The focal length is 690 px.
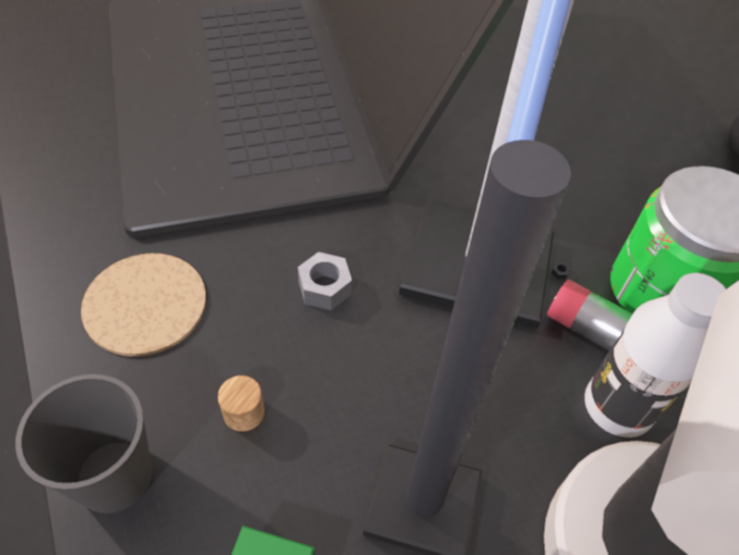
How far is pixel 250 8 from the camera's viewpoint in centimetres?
76.8

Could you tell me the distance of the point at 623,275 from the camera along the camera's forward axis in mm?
545

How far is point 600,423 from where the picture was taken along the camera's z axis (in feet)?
1.631

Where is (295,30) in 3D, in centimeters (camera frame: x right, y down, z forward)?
(-8.1, -26.7, 74.6)

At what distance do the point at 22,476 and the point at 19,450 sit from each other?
944mm

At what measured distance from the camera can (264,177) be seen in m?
0.617

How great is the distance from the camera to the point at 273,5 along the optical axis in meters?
0.772

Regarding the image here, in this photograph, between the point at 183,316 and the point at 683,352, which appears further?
the point at 183,316

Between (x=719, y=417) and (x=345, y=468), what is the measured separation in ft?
0.880

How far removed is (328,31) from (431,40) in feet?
0.720

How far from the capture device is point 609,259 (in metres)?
0.592

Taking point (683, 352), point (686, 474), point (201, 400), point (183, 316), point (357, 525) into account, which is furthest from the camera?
point (183, 316)

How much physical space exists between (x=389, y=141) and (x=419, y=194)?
0.181 ft

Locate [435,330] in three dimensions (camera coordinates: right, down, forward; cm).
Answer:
(5.2, 4.2, 54.3)

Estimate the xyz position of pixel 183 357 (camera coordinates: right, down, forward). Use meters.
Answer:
(-0.140, 0.060, 0.519)

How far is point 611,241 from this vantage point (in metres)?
0.604

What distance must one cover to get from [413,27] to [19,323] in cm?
40.1

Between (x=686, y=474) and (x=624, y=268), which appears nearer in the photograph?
(x=686, y=474)

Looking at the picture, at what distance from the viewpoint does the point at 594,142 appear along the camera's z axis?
0.679 meters

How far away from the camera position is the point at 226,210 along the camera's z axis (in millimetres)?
592

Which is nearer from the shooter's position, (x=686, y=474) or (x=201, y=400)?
(x=686, y=474)

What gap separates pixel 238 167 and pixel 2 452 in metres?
0.912

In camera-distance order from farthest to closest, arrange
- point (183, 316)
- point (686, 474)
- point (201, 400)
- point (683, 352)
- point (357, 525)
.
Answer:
1. point (183, 316)
2. point (201, 400)
3. point (357, 525)
4. point (683, 352)
5. point (686, 474)
